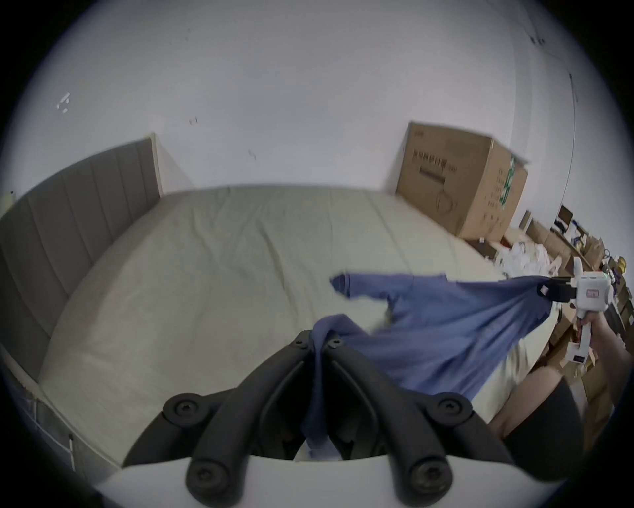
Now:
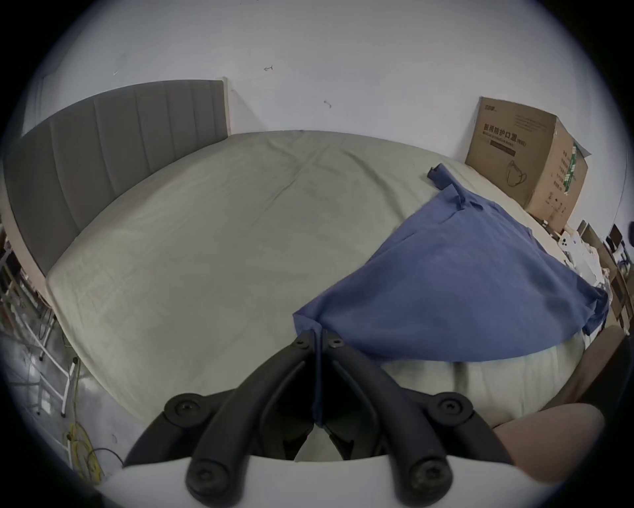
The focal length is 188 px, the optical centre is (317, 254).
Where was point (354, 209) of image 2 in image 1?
[258, 333]
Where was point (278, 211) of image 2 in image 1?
[199, 344]
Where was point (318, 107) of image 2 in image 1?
[243, 160]
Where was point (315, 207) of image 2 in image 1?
[226, 335]
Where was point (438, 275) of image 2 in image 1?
hidden
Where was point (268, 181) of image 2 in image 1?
[189, 298]
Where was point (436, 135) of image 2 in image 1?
[364, 170]
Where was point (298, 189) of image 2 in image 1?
[212, 309]
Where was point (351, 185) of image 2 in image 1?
[259, 294]
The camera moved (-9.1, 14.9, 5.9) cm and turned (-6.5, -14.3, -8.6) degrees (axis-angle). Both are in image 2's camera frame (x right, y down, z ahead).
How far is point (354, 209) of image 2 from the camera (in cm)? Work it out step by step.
Match in image 1: (258, 333)
Lens distortion: too large to triangulate
Depth ≈ 25.8 cm
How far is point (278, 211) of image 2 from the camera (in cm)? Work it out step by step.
Match in image 1: (199, 344)
Lens distortion: too large to triangulate
Depth ≈ 24.6 cm
